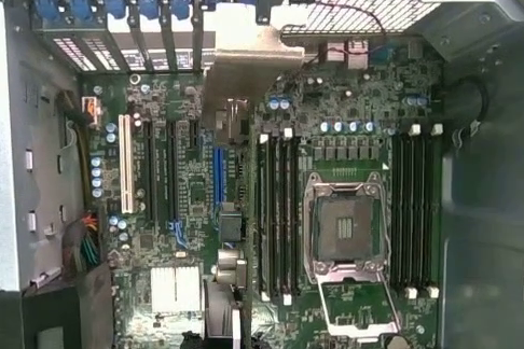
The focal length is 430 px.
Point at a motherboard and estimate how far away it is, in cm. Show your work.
Pixel: (354, 134)
Edge pixels: (101, 229), (437, 206)
Apparent span = √((437 − 101)² + (229 − 206)²) = 337 px
Actual span ≈ 30.9 cm
Depth = focal length × actual span ÷ apparent span = 430 × 30.9 ÷ 337 = 39.4 cm
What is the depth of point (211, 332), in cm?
13.5
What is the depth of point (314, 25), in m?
0.324
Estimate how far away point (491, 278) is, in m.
0.328
